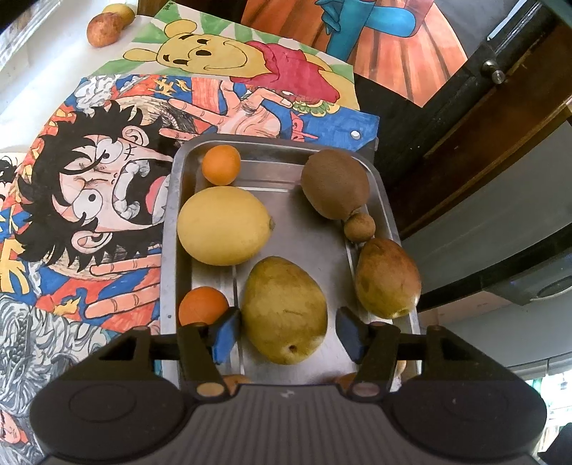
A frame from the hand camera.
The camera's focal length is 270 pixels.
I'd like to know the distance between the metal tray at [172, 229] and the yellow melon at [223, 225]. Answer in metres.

Best guess: 0.048 metres.

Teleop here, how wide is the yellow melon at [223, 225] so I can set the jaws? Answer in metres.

0.058 metres or so.

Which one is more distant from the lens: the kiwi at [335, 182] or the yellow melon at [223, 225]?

My answer is the kiwi.

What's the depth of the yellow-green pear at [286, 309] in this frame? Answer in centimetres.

About 14.1 centimetres.

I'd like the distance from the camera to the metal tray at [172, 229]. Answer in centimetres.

That's 17.8 centimetres.

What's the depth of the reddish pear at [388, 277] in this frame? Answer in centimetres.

It's 17.8 centimetres away.

